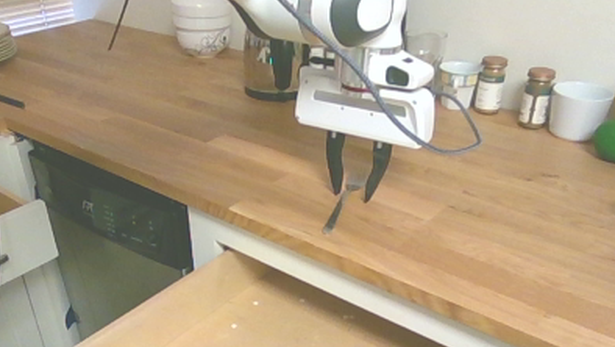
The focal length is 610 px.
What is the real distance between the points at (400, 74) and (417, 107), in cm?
4.7
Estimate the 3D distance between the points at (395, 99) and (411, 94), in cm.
2.6
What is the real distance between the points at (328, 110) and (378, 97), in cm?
7.9
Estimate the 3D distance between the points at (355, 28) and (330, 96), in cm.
16.8
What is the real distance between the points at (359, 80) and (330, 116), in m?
0.084
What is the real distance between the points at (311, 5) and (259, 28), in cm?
9.5
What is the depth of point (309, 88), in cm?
85.8
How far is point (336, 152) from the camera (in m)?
0.880
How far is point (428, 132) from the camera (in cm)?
79.4
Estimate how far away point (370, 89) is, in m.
0.801
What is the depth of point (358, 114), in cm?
83.0
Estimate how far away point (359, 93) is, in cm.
80.3
